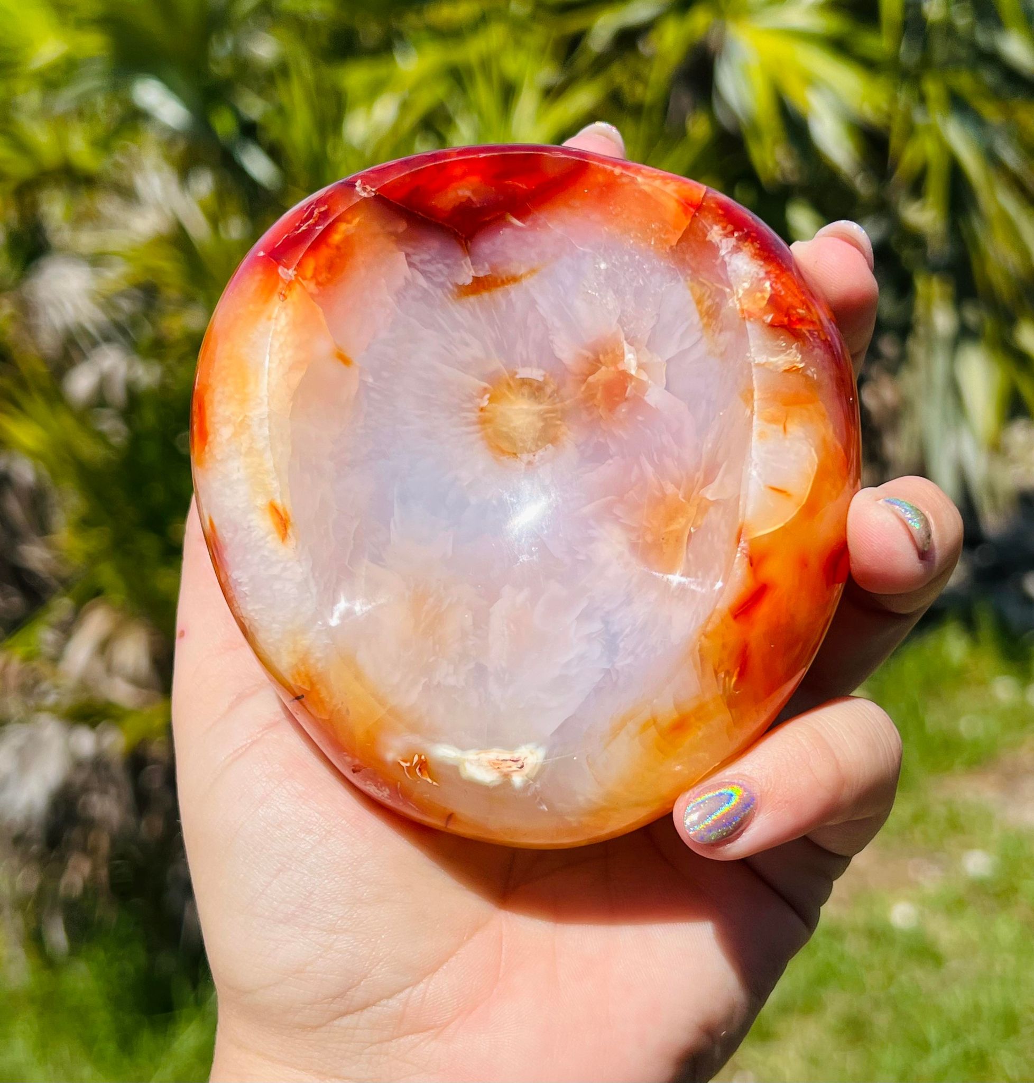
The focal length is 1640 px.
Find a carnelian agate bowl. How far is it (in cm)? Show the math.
Location: (526, 482)
Opposite edges: (434, 157), (624, 828)
Span in pixels = √((624 - 434)² + (828 - 157)²) = 697 px
Real span ≈ 10.7 cm
Distance = focal length × real span / span in pixels = 1640 × 10.7 / 697 = 25.2 cm
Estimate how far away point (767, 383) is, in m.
0.250
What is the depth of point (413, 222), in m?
0.259
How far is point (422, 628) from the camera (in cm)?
24.9
